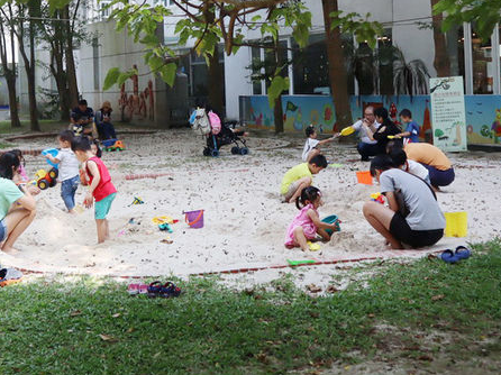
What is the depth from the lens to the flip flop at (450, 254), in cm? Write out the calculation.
Edge pixels: (436, 258), (470, 250)
Physical span parallel to the image plane ≈ 32.1 cm
Span in the image = √((470 − 436)² + (258 − 250)²) = 35 px
Focal length ≈ 740 px
Depth = focal length × physical span ÷ span in the image = 740 × 32.1 ÷ 35 = 678.7 cm
